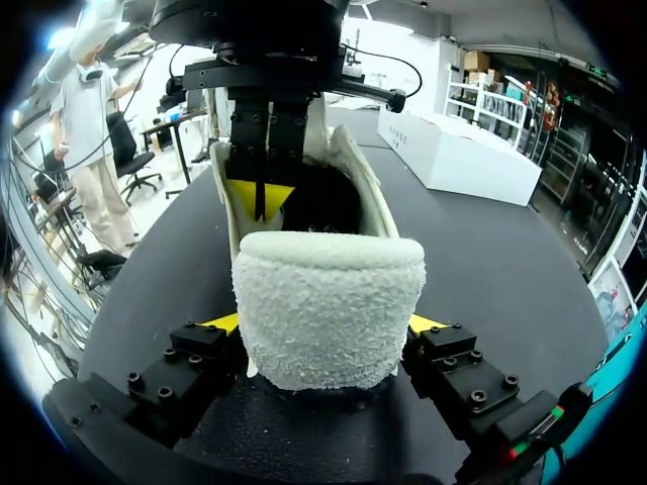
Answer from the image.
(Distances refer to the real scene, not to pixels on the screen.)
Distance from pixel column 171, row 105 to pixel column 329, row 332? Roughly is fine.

Approximately 497 centimetres.

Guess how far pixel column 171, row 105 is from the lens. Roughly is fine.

Approximately 284 centimetres.

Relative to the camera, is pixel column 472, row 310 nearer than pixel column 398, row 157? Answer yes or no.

Yes.

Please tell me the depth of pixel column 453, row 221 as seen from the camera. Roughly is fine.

Approximately 24 centimetres.

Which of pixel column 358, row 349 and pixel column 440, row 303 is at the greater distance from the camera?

Pixel column 440, row 303.

